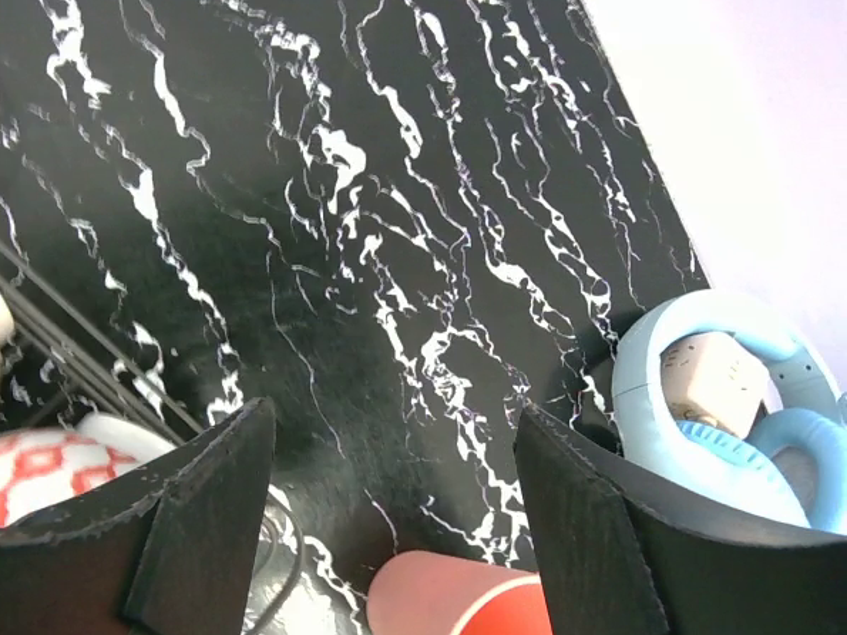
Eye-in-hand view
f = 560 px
Working up from the photo's lower edge, would the cup at 450,618 be met later than the blue headphones at 728,469?
A. yes
B. no
=> B
If this photo were mirrored left-to-right, would the blue headphones at 728,469 then appear to the right of the cup at 450,618?
A. no
B. yes
=> A
Sweeping the blue headphones at 728,469 closer to the cup at 450,618: fingers go on which side of the blue headphones at 728,469, left or right, in the camera view?
A. left
B. right
=> B
If you set aside whichever of the blue headphones at 728,469 and the cup at 450,618 is farther from the camera, is the blue headphones at 728,469 what remains?
A. yes
B. no
=> B
Cropping away the upper part of the picture bit by bit, which of the cup at 450,618 or the blue headphones at 728,469 is the last to remain?
A. the blue headphones
B. the cup
=> B
If pixel size alone were used to judge real size, would that method overestimate or underestimate the cup at 450,618 relative to the blue headphones at 728,469?
A. underestimate
B. overestimate
=> B
